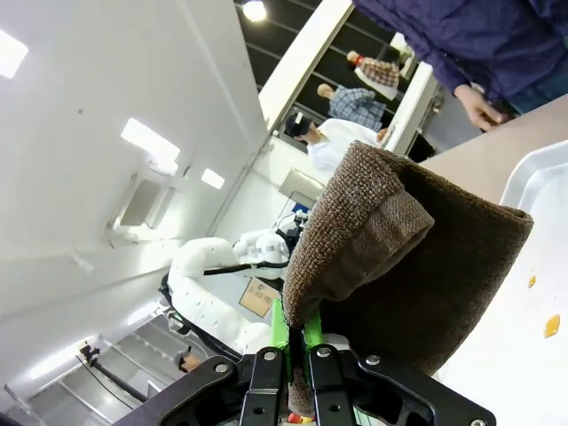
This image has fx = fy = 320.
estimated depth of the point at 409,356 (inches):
5.1
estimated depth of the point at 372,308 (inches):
5.2
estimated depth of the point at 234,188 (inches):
228.5
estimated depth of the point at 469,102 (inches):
23.9
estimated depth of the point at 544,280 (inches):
10.7
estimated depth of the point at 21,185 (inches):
58.6
